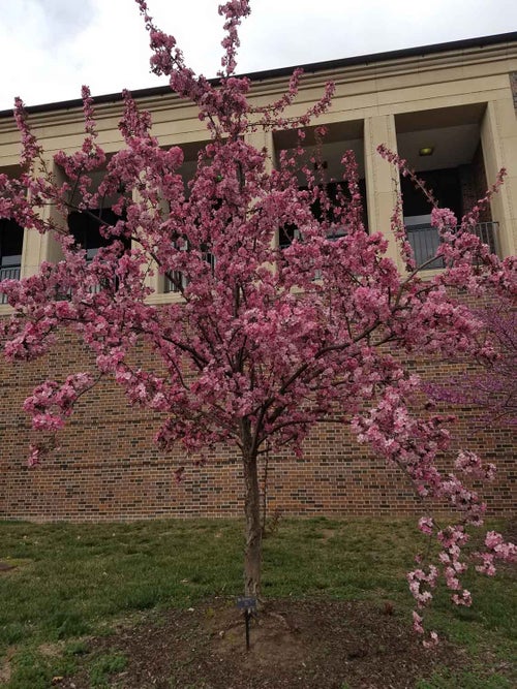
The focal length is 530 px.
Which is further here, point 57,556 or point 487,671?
point 57,556

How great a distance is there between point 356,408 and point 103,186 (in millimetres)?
2997

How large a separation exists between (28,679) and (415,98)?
1216 centimetres

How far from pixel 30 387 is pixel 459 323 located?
9575 millimetres

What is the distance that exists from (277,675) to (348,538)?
4426 mm

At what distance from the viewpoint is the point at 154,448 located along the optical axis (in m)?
10.1

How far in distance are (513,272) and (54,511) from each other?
30.7 ft

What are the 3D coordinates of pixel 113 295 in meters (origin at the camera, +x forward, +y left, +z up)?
(4.34, 1.20, 0.40)

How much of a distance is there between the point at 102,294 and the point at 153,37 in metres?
2.20

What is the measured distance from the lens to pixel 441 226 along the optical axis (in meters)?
4.05

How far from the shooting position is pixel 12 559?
7191 mm

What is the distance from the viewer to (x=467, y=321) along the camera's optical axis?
333 centimetres

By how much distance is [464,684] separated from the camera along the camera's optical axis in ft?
11.7

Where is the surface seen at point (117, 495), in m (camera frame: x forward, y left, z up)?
(9.95, 2.67, -2.85)

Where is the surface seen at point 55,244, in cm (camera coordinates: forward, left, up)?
(1218, 471, 232)

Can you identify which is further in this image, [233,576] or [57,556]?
[57,556]

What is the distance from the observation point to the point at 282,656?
379 cm

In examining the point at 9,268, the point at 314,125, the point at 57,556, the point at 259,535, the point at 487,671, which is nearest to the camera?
the point at 487,671

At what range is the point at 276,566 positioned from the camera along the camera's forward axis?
21.0 feet

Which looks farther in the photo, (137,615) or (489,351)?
(137,615)

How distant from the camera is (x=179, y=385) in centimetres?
448

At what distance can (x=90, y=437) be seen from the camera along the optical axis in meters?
10.2

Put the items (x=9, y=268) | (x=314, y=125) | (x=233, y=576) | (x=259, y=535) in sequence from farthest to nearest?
(x=9, y=268) > (x=314, y=125) > (x=233, y=576) > (x=259, y=535)
